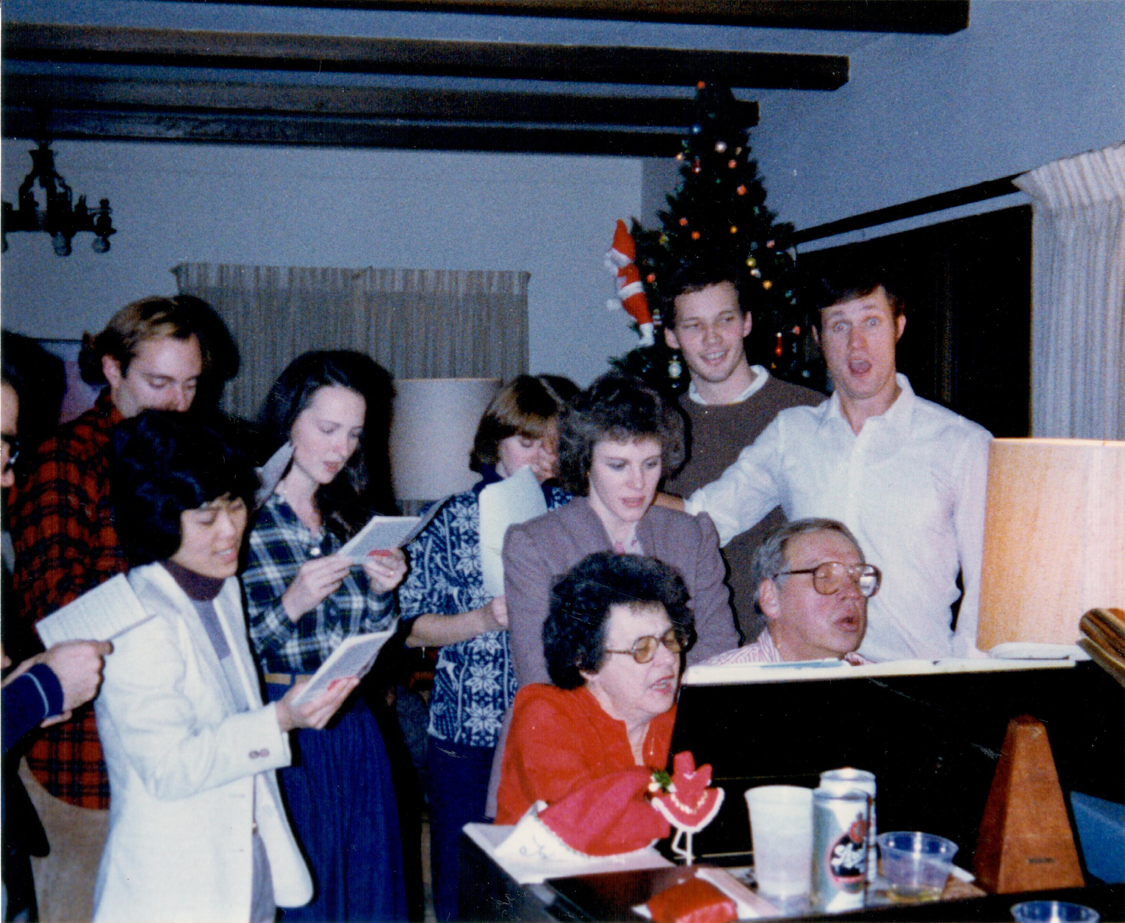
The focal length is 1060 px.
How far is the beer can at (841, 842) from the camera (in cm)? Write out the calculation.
Edge pixels: (842, 791), (840, 910)
Real size ≈ 15.9 cm
Size in pixels = √((842 - 840)² + (910 - 791)²) = 119 px
Distance from the camera = focal length × real size / size in pixels = 1060 × 15.9 / 119 = 141.6 cm
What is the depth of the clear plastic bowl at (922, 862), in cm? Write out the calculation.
Edge pixels: (879, 849), (957, 849)
Real size ≈ 10.9 cm
Size in pixels = 957 - 879 = 78 px
Distance from the camera = focal length × real size / size in pixels = 1060 × 10.9 / 78 = 148.1 cm
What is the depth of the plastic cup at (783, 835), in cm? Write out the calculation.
Edge pixels: (778, 785), (778, 897)
Real size ≈ 15.3 cm
Size in pixels = 897 - 785 = 112 px
Distance from the camera = focal length × real size / size in pixels = 1060 × 15.3 / 112 = 144.8 cm
